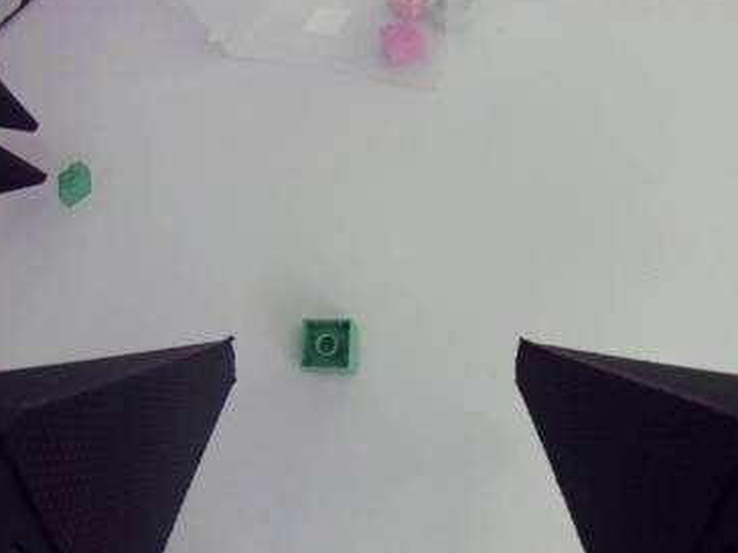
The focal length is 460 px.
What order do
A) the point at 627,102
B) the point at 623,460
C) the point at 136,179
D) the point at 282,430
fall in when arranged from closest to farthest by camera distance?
1. the point at 623,460
2. the point at 282,430
3. the point at 627,102
4. the point at 136,179

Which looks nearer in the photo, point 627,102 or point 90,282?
point 627,102

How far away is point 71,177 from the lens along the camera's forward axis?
373 mm

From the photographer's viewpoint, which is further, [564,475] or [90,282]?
[90,282]

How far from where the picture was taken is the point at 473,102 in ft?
1.117

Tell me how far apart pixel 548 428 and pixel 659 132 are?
0.322m

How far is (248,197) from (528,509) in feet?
0.975

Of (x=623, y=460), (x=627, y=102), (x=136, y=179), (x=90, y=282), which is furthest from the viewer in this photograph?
(x=136, y=179)

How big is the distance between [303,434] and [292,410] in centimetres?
1.7

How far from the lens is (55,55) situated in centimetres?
50.9

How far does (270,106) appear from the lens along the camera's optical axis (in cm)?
37.6

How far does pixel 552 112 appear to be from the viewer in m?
0.325

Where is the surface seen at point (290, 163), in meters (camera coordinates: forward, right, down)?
(0.351, -0.062, -0.088)

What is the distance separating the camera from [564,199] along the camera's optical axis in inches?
11.84

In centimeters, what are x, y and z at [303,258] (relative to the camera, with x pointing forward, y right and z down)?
(32.2, -4.6, -1.3)

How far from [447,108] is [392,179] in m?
0.077

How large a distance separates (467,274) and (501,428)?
0.335 feet

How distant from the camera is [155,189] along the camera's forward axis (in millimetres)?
370

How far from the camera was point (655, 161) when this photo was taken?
29.6 centimetres

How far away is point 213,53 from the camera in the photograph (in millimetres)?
419

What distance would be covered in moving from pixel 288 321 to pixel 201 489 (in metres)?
0.136

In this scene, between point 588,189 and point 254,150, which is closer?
point 588,189

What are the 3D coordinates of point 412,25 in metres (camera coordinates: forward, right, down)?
(0.291, 0.030, -0.177)
